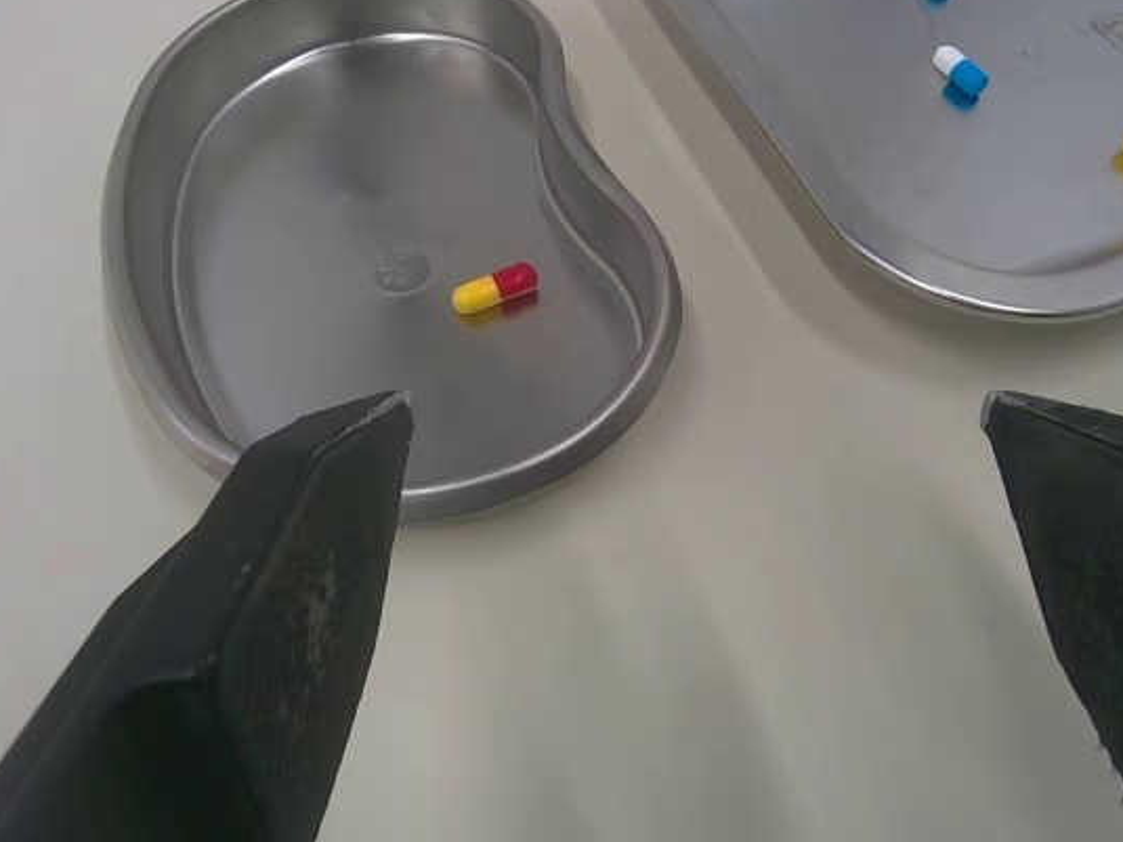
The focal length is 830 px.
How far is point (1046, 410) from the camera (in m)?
0.092
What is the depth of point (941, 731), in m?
0.151
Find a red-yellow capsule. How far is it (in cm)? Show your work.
Location: (517, 278)
Edge pixels: (453, 305), (535, 273)
Apparent span = sqrt((535 - 453)**2 + (305 - 273)**2) = 88 px
Physical span ~ 2.1 cm
Distance from the camera = focal length * physical span / apparent span = 830 * 2.1 / 88 = 19.8 cm
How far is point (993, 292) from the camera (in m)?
0.173
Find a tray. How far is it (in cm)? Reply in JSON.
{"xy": [355, 141], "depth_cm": 22.9}
